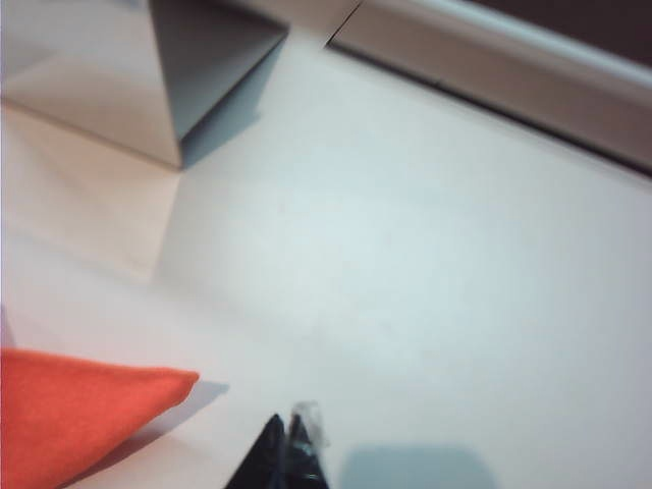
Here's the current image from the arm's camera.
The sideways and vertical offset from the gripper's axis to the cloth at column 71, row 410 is 13.0 cm left and 12.2 cm down.
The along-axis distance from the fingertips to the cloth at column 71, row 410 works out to 9.8 cm.
